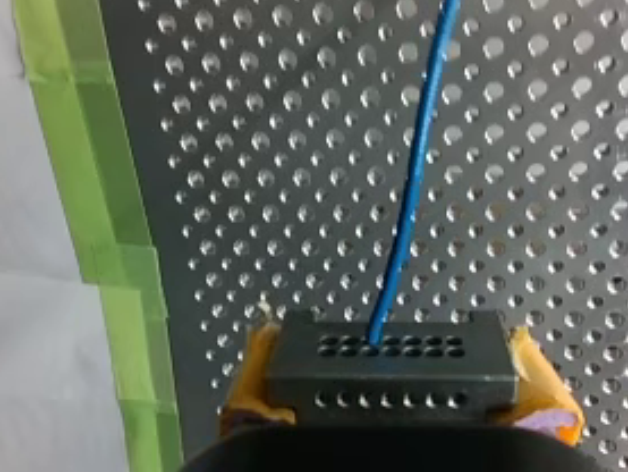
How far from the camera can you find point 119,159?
388mm

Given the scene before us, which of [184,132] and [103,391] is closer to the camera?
[184,132]

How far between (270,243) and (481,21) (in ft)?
0.526

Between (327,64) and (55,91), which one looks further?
(55,91)

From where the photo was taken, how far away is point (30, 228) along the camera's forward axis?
1.386 feet

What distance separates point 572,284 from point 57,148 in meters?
0.289

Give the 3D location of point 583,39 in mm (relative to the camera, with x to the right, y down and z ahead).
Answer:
(121, -88, 300)

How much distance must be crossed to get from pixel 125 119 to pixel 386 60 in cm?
14.5

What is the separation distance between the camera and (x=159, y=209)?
1.285ft

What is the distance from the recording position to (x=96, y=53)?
0.369 m

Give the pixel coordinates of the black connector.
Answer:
[391, 357]

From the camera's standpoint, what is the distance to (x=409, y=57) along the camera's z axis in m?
0.328

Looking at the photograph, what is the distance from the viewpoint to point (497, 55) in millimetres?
313

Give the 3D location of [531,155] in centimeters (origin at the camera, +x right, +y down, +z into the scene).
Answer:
(10.5, -3.9, 32.4)

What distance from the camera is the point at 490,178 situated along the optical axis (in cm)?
33.5

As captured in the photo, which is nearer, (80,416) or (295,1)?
(295,1)

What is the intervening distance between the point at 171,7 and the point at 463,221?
17.9 cm

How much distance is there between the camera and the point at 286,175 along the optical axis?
1.191 ft
